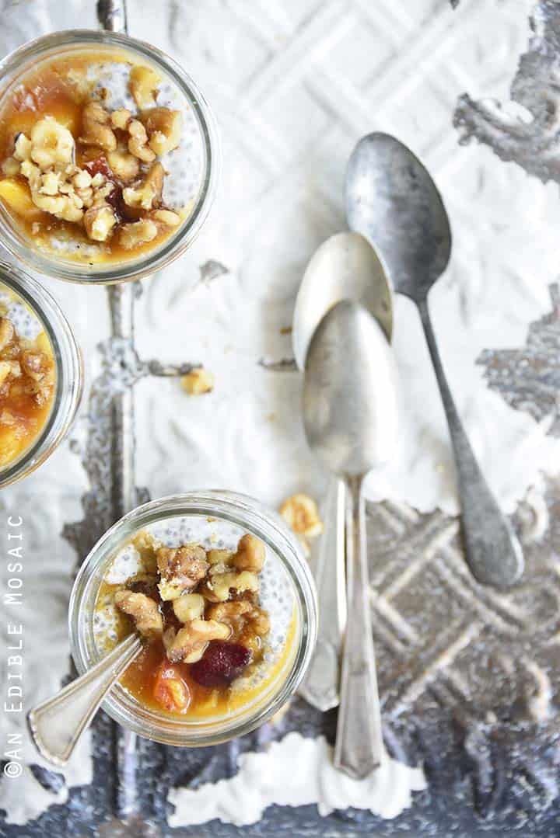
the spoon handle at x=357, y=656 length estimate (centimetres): 9.8
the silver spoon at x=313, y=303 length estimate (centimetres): 15.7
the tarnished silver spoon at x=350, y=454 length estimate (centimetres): 15.5
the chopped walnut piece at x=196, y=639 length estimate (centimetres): 1.9
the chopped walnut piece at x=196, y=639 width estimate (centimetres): 1.0
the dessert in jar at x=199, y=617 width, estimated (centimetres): 6.3
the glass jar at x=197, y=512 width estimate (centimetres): 7.9
